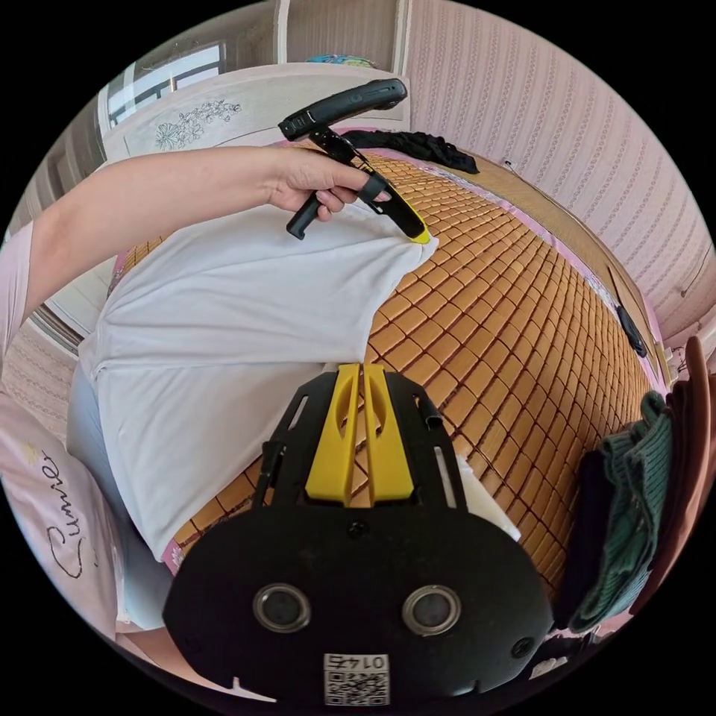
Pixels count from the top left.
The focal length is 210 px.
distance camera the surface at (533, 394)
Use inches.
Approximately 7.4 in.
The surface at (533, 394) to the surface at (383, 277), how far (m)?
Roughly 0.222 m.
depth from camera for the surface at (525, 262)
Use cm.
Approximately 28.5 cm.
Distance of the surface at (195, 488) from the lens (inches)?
I'd say 5.2 in.
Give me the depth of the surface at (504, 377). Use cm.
It's about 19.4 cm away.
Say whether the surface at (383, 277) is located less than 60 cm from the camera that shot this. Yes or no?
yes
